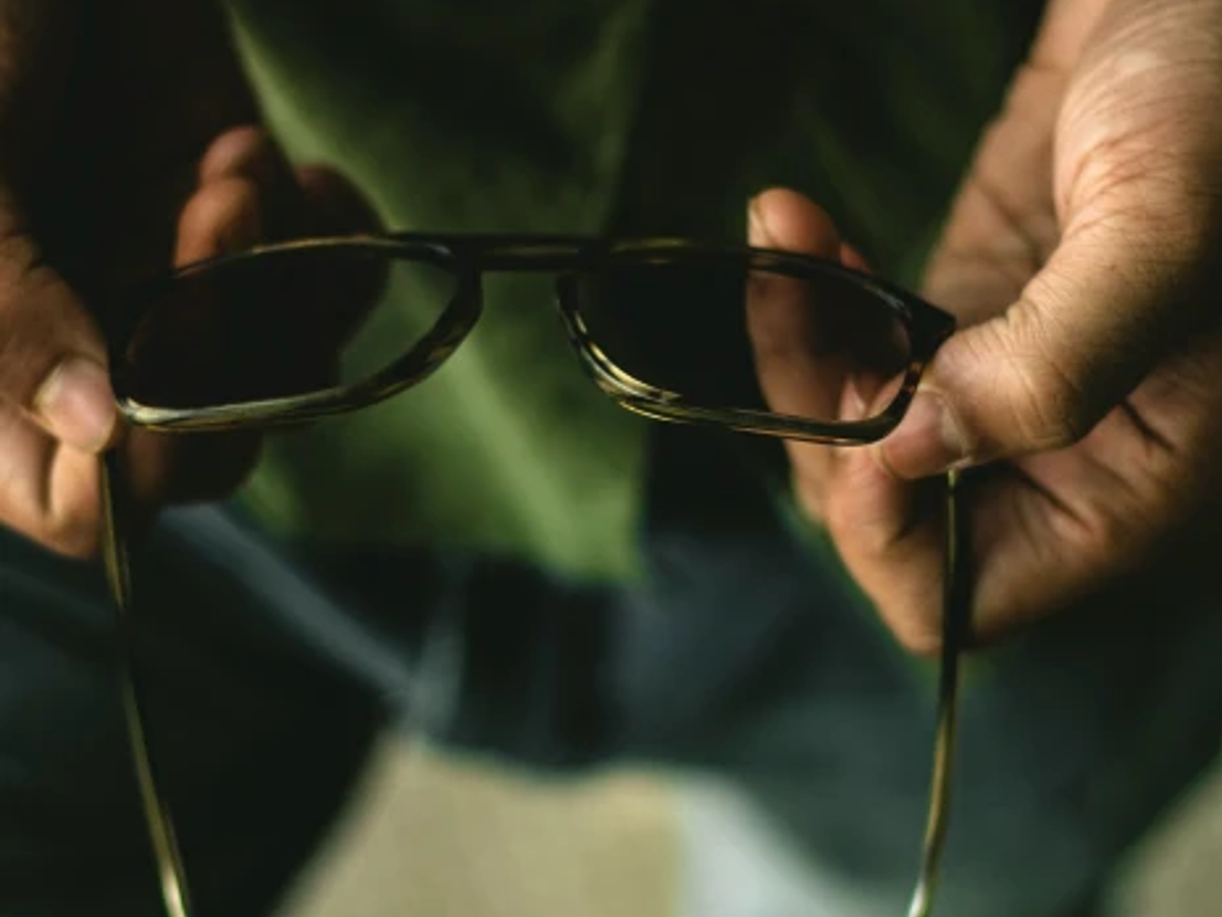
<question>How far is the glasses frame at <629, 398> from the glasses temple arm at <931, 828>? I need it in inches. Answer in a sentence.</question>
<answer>The distance is about 3.8 inches.</answer>
